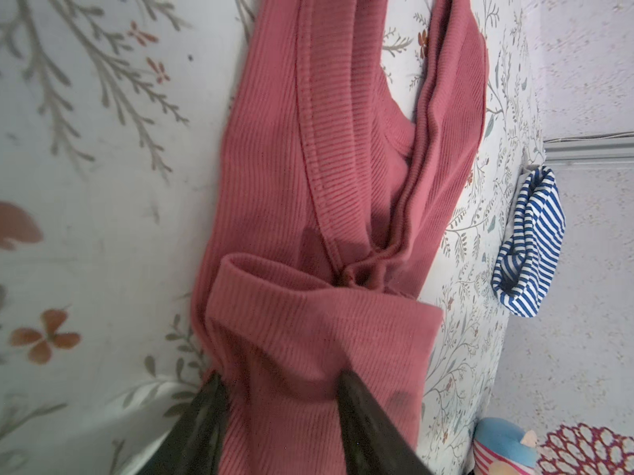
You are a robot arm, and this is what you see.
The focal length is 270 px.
Please compute the straight-line distance between pixel (115, 247) and pixel (266, 128). (in centimetres) Roughly is fine.
Answer:
approximately 6 centimetres
Work out how much farther pixel (575, 160) lies from the camera than pixel (115, 247) does. (in centimetres) Roughly is fine.
Answer:
approximately 52 centimetres
What is the depth value of pixel (23, 422)? (in centimetres) Roughly is fine.
Answer:
approximately 5 centimetres
From the camera, how far is pixel (499, 186)? (in centimetres) Roughly is fine.
Answer:
approximately 35 centimetres
